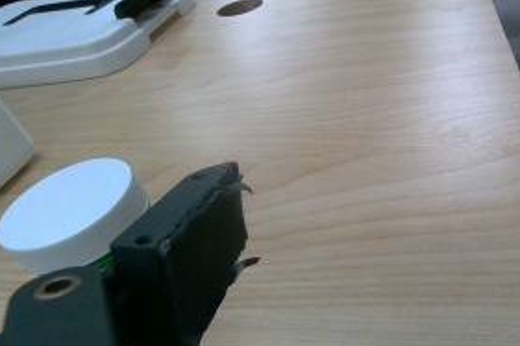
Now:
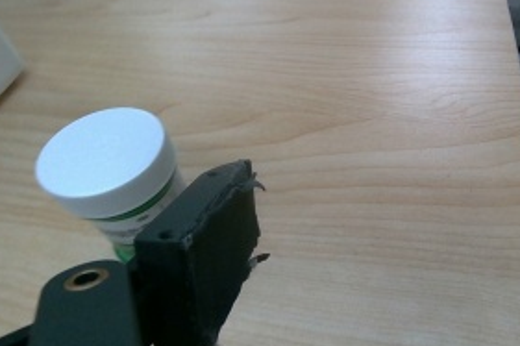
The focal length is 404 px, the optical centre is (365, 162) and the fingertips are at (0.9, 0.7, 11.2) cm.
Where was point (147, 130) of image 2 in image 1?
[116, 176]
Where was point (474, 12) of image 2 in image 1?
[471, 42]
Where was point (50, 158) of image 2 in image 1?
[16, 213]
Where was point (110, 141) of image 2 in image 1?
[79, 190]
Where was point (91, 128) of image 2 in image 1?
[65, 178]
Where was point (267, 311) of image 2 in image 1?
out of view
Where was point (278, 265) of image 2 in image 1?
[269, 317]
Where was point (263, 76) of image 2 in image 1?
[260, 129]
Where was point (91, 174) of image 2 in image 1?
[58, 219]
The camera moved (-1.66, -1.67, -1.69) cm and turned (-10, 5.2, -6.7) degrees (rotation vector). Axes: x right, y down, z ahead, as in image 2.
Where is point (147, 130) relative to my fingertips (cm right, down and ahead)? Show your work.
In image 1: (116, 176)
Lens distortion: small
With the camera's turn undone = (116, 176) rotated by (10, -5.2, 6.7) degrees = (62, 70)
Shift in x = 62 - 147 = -85 px
Pixels from centre = 62 - 365 = -303 px
Depth = (focal length × move right - pixels from centre × move ahead) / shift = (404 × (-1.66) - (-303) × (-1.69)) / (-85) = (-670.64 - 512.07) / (-85) = -1182.71 / (-85) = 13.9 cm
Right of the camera = (x - centre x) × depth / focal length = (147 - 365) × 13.9 / 404 = -7.5 cm
Down from the camera = (y - centre y) × depth / focal length = (130 - 162) × 13.9 / 404 = -1.1 cm
Offset = (right, down, depth) - fingertips = (-7.5, -1.1, 13.9) - (0.9, 0.7, 11.2) = (-8.4, -1.8, 2.7) cm
Would closing now pinch that exact spot? no
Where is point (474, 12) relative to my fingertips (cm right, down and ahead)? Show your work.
In image 1: (471, 42)
Lens distortion: small
With the camera's turn undone = (471, 42) rotated by (10, -5.2, 6.7) degrees = (456, -24)
Shift in y = -24 - 12 = -36 px
Pixels from centre = -24 - 162 = -186 px
Depth = (focal length × move down - pixels from centre × move ahead) / shift = (404 × (-1.67) - (-186) × (-1.69)) / (-36) = (-674.68 - 314.34) / (-36) = -989.02 / (-36) = 27.5 cm
Right of the camera = (x - centre x) × depth / focal length = (474 - 365) × 27.5 / 404 = 7.4 cm
Down from the camera = (y - centre y) × depth / focal length = (12 - 162) × 27.5 / 404 = -10.2 cm
Offset = (right, down, depth) - fingertips = (7.4, -10.2, 27.5) - (0.9, 0.7, 11.2) = (6.5, -10.9, 16.3) cm
Would closing now pinch that exact spot? no
